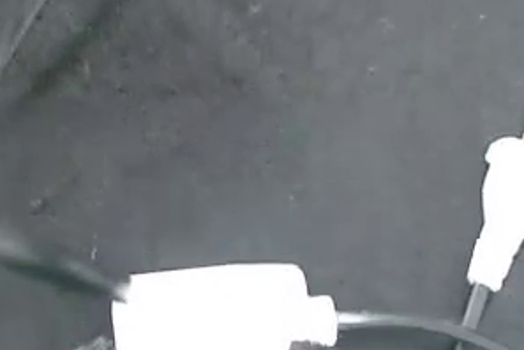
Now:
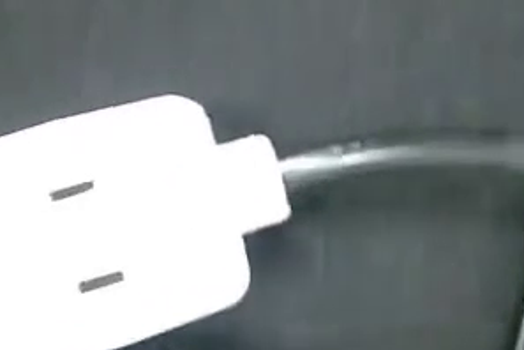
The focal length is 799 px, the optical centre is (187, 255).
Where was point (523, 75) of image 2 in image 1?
[462, 199]
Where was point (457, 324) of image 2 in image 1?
[431, 323]
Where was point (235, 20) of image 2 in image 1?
[320, 157]
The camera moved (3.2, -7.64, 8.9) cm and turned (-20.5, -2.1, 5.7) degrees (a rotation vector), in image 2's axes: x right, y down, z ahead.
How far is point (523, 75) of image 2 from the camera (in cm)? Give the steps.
In image 1: (462, 199)
Lens distortion: small
Without the rotation = (462, 199) rotated by (20.5, 2.1, -5.7) degrees = (503, -146)
Shift in y = -146 - 75 = -221 px
Pixels from centre = -146 - 255 = -401 px
Depth = (focal length · move down - pixels from centre · move ahead) / shift = (799 · (-7.64) - (-401) · 8.9) / (-221) = (-6104.36 - (-3568.9)) / (-221) = -2535.46 / (-221) = 11.5 cm
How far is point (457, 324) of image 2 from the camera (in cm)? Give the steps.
In image 1: (431, 323)
Lens distortion: small
Without the rotation = (431, 323) rotated by (20.5, 2.1, -5.7) degrees = (465, 3)
Shift in y = 3 - 324 = -321 px
Pixels from centre = 3 - 255 = -252 px
Depth = (focal length · move down - pixels from centre · move ahead) / shift = (799 · (-7.64) - (-252) · 8.9) / (-321) = (-6104.36 - (-2242.8)) / (-321) = -3861.56 / (-321) = 12.0 cm
